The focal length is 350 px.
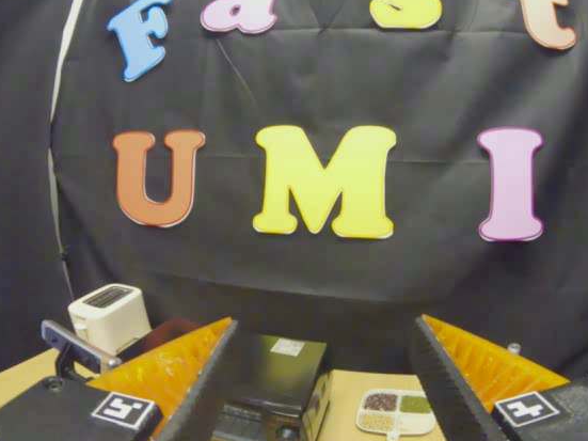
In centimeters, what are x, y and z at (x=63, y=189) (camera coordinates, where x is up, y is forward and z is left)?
(10.9, 107.9, 88.4)

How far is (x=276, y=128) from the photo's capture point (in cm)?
86.9

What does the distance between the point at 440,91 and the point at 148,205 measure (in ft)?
3.02

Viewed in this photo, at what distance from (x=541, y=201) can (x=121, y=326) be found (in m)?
1.14

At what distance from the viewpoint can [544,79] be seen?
633 mm

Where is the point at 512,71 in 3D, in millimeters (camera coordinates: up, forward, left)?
(427, 663, -559)

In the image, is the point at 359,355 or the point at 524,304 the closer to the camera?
the point at 524,304

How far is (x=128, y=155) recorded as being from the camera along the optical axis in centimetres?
100.9

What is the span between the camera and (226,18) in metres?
0.84

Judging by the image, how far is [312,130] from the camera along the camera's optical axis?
85.1cm

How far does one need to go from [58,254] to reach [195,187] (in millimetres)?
724

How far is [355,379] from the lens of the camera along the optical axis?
76.3 centimetres

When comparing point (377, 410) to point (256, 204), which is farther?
point (256, 204)

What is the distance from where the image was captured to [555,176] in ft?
2.17

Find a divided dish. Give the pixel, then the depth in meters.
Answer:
(395,413), 0.589 meters

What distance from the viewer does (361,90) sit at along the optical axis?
2.632 feet

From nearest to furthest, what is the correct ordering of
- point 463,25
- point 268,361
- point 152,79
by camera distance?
point 268,361, point 463,25, point 152,79

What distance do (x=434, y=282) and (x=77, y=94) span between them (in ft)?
4.62
